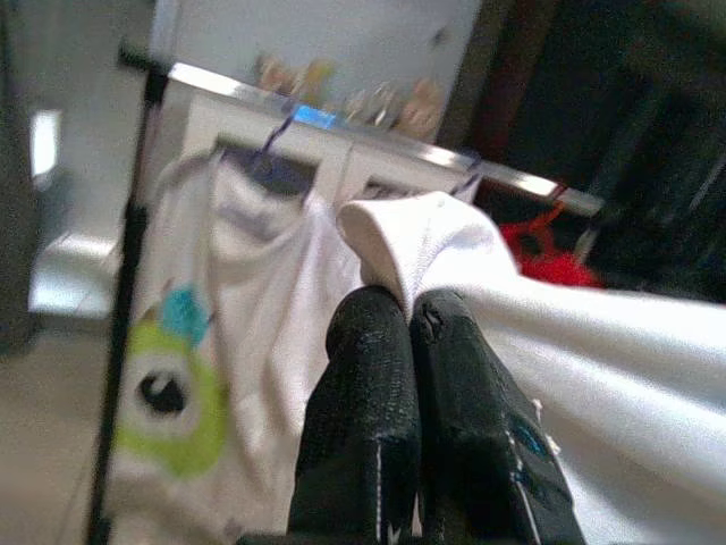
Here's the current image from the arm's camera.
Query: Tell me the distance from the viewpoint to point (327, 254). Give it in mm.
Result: 566
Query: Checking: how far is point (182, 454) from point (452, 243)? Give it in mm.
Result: 806
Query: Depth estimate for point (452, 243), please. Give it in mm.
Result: 102
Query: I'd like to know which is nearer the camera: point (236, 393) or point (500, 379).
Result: point (500, 379)
